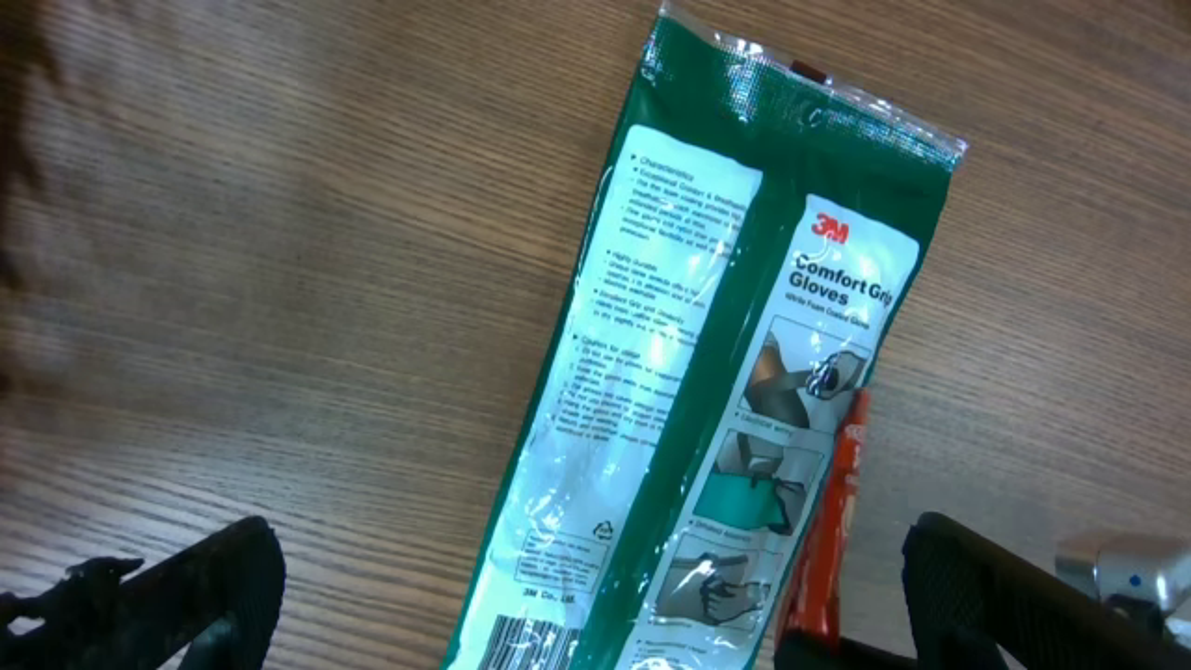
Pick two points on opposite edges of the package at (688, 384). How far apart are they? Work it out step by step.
Real span ~ 12.4 cm
Edges: (554, 335), (835, 438)
Span in pixels = sqrt((835 - 554)**2 + (438 - 335)**2) = 299 px
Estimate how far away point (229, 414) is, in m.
0.23
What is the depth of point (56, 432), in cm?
22.1
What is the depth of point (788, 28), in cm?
23.1
